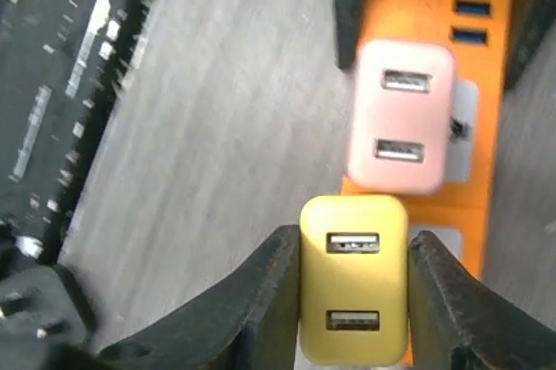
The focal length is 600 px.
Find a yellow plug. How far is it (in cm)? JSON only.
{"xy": [352, 315], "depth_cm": 13.7}
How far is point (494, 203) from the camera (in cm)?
22.9
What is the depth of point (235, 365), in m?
0.075
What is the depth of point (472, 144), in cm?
19.7
